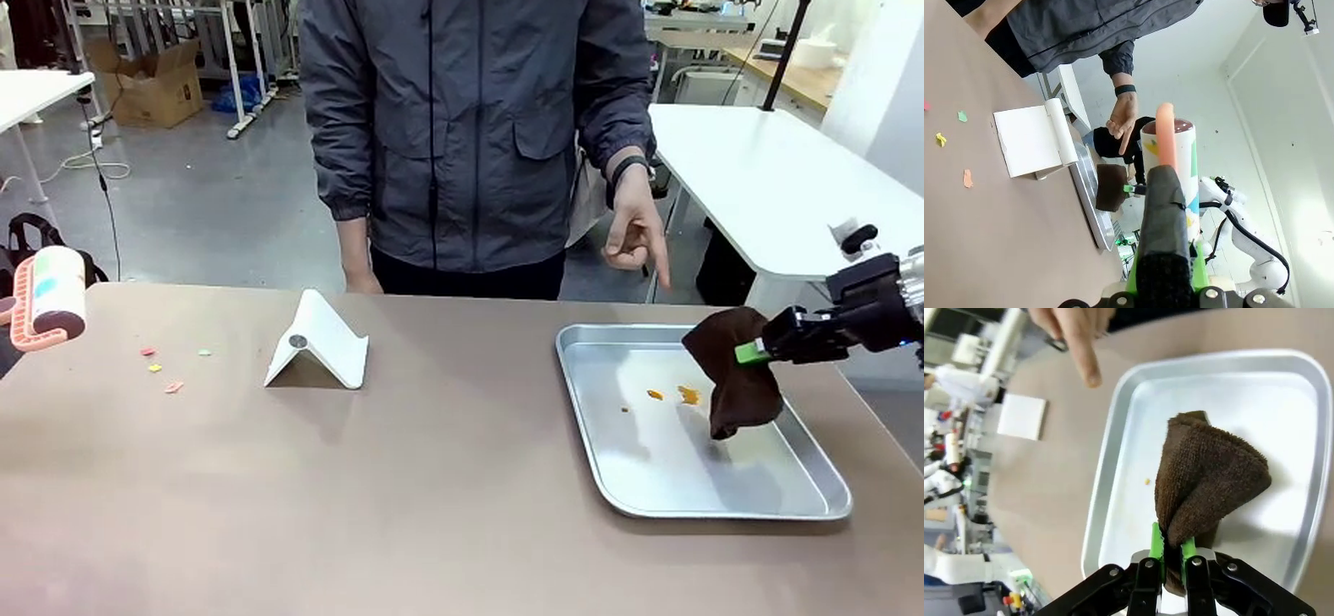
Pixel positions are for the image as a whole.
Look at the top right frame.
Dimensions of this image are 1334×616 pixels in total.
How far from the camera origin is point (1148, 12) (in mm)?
752

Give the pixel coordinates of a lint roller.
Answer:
[1177, 154]

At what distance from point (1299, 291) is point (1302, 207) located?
1406 millimetres

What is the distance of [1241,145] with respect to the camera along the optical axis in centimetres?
416.2

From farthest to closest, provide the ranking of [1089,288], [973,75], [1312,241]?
[1312,241] → [1089,288] → [973,75]

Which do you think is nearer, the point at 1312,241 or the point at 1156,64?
the point at 1312,241

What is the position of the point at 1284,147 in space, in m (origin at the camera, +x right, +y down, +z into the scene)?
(1.765, -0.102, 3.171)

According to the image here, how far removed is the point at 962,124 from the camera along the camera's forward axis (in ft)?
1.064

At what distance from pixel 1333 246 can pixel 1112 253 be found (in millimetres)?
2641

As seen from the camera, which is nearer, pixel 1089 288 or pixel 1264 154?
pixel 1089 288

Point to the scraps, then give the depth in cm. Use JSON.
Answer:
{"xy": [942, 139], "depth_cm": 26.9}

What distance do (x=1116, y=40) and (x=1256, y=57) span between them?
295.5 centimetres

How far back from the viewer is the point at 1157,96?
4371 millimetres

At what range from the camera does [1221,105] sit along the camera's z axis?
428.5cm

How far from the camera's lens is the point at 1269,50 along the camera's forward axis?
2.881 m

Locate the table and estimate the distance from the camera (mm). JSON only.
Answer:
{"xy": [930, 246], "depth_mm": 203}

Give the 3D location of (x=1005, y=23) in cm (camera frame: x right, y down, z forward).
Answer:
(-30.4, -32.3, 66.7)

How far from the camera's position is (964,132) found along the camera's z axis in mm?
324

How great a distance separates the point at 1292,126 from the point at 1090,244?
9.283 feet

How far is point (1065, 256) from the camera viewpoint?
537 millimetres
